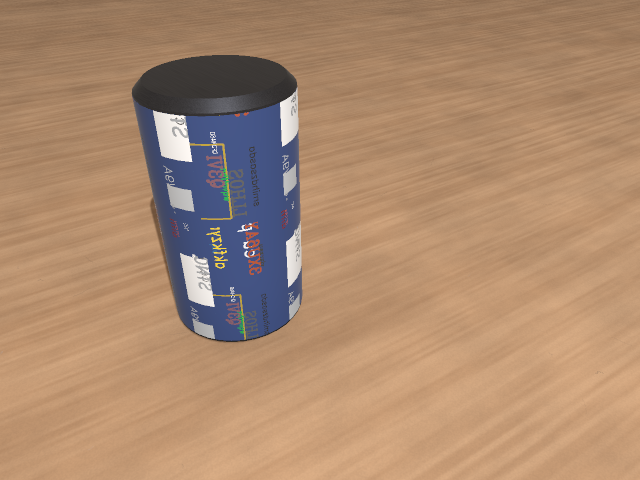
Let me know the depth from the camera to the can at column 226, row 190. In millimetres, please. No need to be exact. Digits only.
199
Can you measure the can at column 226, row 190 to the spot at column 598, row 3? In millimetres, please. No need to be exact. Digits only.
1070
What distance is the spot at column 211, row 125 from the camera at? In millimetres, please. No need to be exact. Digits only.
184
